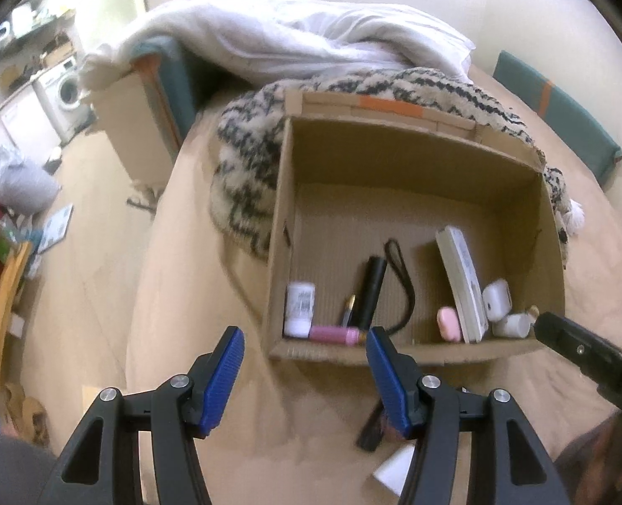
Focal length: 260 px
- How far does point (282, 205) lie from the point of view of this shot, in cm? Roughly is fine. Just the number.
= 19
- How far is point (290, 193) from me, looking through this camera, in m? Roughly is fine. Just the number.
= 0.23
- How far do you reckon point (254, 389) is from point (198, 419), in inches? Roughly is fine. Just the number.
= 7
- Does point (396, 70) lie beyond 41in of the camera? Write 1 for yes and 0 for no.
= 0
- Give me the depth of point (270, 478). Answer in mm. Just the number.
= 160
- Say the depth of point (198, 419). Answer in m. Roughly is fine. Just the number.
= 0.06
